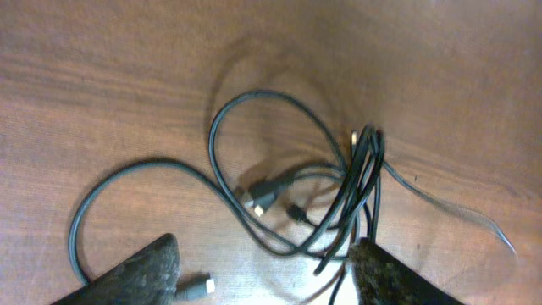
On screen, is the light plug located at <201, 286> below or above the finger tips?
below
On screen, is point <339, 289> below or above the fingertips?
below
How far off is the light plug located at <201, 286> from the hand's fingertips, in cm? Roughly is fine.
20
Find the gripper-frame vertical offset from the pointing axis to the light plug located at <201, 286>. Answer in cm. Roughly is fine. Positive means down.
16
